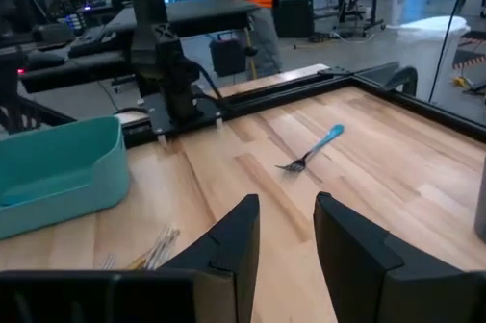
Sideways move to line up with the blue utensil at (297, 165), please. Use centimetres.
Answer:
Right: 4.1 centimetres
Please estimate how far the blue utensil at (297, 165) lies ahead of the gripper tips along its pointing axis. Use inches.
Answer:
12.3 inches
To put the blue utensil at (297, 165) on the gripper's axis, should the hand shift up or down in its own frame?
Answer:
Down
